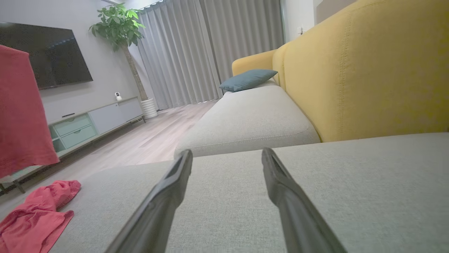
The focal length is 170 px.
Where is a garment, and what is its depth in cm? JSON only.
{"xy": [33, 225], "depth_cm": 32.4}
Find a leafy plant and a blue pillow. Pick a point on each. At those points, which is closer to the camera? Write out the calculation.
Leafy plant: at (117, 27), depth ≈ 277.3 cm
Blue pillow: at (245, 81), depth ≈ 161.9 cm
Compare the depths: 161.9 < 277.3
Closer to the camera: blue pillow
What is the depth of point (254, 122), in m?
0.667
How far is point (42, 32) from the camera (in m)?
1.931
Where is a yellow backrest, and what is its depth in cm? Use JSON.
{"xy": [367, 62], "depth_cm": 40.0}
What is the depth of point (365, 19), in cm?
38.0
